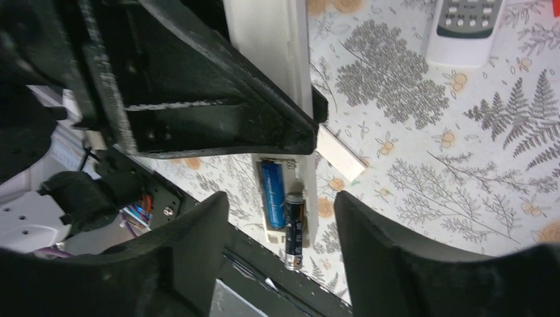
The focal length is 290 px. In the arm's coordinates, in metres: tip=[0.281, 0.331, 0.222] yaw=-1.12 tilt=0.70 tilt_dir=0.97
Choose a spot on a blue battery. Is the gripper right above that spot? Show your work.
Blue battery: at (271, 187)
Going straight down, the gripper lands at: (283, 195)
Offset right in the picture: about -0.006 m
Offset up in the picture: about 0.004 m
Picture right, in the arm's axes = (cos(yaw), sin(yaw)) = (cos(-1.12), sin(-1.12)) = (0.436, -0.900)
Picture up, in the arm's axes = (-sin(yaw), cos(yaw)) = (0.900, 0.436)
Move = offset right * picture right + offset up * picture up = -0.006 * (0.436, -0.900) + 0.004 * (0.900, 0.436) = (0.001, 0.007) m
New position = tip + move = (0.281, 0.331) + (0.001, 0.007) = (0.282, 0.338) m
Length of the move = sqrt(0.001^2 + 0.007^2) = 0.007 m
Lined up (within 0.02 m)? 0.007 < 0.02, so yes
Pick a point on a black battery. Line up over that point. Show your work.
Black battery: at (294, 224)
Going straight down, the gripper lands at: (283, 195)
Offset right in the picture: about 0.007 m
Offset up in the picture: about -0.016 m
Picture right, in the arm's axes = (cos(yaw), sin(yaw)) = (cos(-1.12), sin(-1.12)) = (0.436, -0.900)
Picture up, in the arm's axes = (-sin(yaw), cos(yaw)) = (0.900, 0.436)
Move = offset right * picture right + offset up * picture up = 0.007 * (0.436, -0.900) + (-0.016) * (0.900, 0.436) = (-0.011, -0.013) m
New position = tip + move = (0.281, 0.331) + (-0.011, -0.013) = (0.270, 0.318) m
Length of the move = sqrt((-0.011)^2 + (-0.013)^2) = 0.017 m
Lined up to begin with (within 0.02 m)? 0.017 < 0.02, so yes
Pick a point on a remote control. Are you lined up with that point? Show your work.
Remote control: at (278, 39)
Going straight down, the gripper lands at: (283, 195)
Offset right in the picture: about 0.008 m
Offset up in the picture: about 0.073 m
Picture right, in the arm's axes = (cos(yaw), sin(yaw)) = (cos(-1.12), sin(-1.12)) = (0.436, -0.900)
Picture up, in the arm's axes = (-sin(yaw), cos(yaw)) = (0.900, 0.436)
Move = offset right * picture right + offset up * picture up = 0.008 * (0.436, -0.900) + 0.073 * (0.900, 0.436) = (0.069, 0.025) m
New position = tip + move = (0.281, 0.331) + (0.069, 0.025) = (0.350, 0.356) m
Length of the move = sqrt(0.069^2 + 0.025^2) = 0.073 m
Lined up (within 0.02 m)? 0.073 >= 0.02, so no
